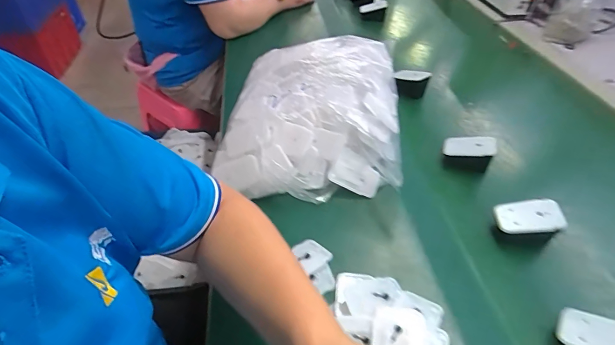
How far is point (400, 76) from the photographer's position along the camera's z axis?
672 mm

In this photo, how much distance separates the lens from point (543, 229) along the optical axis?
0.428 metres

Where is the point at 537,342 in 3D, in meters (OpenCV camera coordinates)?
(0.230, 0.170, 0.366)

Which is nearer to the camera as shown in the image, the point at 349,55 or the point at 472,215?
the point at 472,215

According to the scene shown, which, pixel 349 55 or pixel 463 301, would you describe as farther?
pixel 349 55

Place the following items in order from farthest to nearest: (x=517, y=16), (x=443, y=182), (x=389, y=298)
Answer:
1. (x=517, y=16)
2. (x=443, y=182)
3. (x=389, y=298)

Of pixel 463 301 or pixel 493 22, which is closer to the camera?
pixel 463 301

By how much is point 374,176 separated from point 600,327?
11.22 inches

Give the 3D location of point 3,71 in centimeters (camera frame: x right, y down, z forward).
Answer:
(-16.9, -5.6, 20.3)

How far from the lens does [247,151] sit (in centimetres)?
49.6

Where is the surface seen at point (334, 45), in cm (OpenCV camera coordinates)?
(4.3, -20.2, 58.1)

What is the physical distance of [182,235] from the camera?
0.996 feet

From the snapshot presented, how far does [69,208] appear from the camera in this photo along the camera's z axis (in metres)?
0.228

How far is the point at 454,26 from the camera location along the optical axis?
1.030 meters

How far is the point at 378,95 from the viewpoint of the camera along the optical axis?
1.813ft

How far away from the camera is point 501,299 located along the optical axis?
1.315 ft

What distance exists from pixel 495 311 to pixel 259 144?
1.111 feet

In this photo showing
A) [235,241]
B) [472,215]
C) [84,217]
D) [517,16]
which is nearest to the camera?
[84,217]

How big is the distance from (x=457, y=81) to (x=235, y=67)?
674mm

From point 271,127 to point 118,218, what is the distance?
0.277 m

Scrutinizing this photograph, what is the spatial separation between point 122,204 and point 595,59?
109.9 cm

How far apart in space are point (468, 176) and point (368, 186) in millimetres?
160

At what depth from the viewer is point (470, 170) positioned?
1.770 ft
